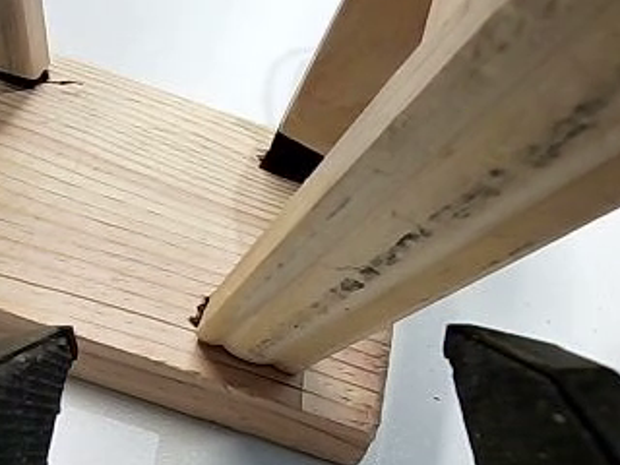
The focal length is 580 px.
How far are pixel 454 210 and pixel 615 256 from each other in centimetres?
25.6

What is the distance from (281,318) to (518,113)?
88 mm

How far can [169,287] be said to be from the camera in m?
0.193

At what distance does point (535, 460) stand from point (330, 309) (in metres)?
0.076

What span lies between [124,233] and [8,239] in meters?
0.038

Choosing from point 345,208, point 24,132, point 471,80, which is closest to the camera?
point 471,80

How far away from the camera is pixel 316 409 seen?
18.1cm

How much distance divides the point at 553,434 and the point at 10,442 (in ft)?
0.219

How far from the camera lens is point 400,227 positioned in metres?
0.112

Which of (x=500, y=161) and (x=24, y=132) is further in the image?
(x=24, y=132)

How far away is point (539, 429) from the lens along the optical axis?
7.1 centimetres

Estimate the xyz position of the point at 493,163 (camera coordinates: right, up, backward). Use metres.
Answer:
(0.027, 0.010, -0.094)

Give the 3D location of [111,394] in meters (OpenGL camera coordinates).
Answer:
(-0.067, -0.055, -0.189)

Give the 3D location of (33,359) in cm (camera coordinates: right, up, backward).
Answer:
(-4.0, -1.8, -7.9)

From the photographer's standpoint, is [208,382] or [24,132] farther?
[24,132]

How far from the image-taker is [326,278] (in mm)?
135

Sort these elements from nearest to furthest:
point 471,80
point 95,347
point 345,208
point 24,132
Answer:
point 471,80 → point 345,208 → point 95,347 → point 24,132

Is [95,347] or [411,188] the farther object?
[95,347]

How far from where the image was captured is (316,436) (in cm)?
18.7

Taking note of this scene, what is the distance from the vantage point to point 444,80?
8.8 centimetres

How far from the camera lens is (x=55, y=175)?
211 mm

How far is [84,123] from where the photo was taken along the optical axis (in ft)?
0.771

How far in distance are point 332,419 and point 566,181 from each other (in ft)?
0.375
